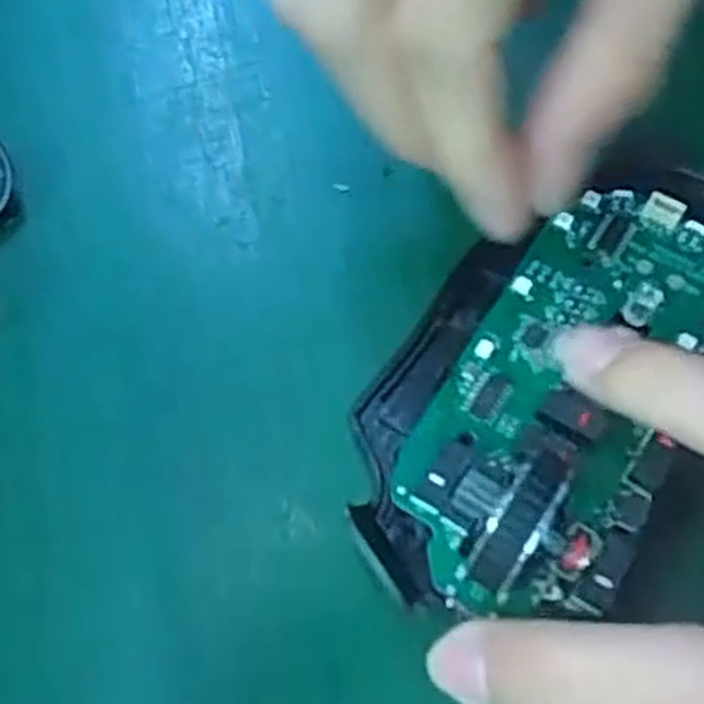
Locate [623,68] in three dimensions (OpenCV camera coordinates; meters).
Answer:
(0.047, -0.050, 0.165)

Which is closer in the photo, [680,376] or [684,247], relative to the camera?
[680,376]

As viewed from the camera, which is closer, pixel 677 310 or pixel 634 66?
pixel 634 66

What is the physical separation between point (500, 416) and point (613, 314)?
3.3 centimetres

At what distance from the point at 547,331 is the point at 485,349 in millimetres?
14

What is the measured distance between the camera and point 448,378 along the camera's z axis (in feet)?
0.631

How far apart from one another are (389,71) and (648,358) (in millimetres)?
70

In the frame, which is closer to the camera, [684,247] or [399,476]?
[399,476]

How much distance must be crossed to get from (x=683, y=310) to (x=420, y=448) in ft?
0.209

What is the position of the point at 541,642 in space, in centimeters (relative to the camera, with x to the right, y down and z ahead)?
(2.9, 4.5, 14.8)

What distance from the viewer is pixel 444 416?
7.45 inches

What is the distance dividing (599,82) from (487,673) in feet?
0.338

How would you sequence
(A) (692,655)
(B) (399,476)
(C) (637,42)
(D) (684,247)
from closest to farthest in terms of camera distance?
(A) (692,655)
(C) (637,42)
(B) (399,476)
(D) (684,247)

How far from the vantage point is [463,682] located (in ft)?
0.517

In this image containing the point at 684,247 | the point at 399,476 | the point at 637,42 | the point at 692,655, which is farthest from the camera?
the point at 684,247

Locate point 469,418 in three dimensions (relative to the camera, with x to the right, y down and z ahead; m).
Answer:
(0.024, 0.013, 0.189)

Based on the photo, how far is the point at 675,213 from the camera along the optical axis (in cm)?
20.5

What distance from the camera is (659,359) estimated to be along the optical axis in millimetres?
170

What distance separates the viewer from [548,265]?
202 mm

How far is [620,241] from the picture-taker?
8.05 inches

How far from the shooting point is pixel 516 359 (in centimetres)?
19.4

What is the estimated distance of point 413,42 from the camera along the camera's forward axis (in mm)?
153

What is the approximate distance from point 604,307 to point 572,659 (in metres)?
0.082
